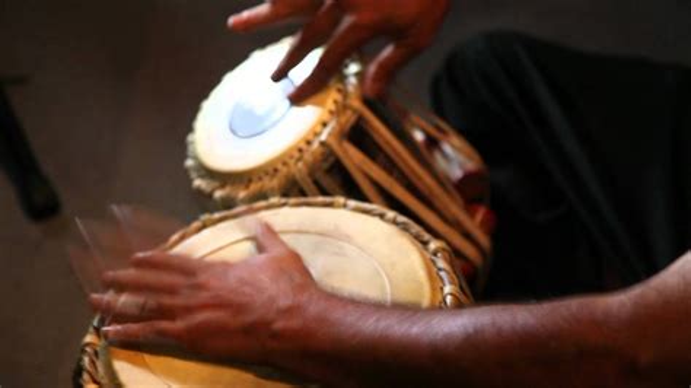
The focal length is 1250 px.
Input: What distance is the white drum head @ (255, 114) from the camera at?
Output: 92.9 cm.
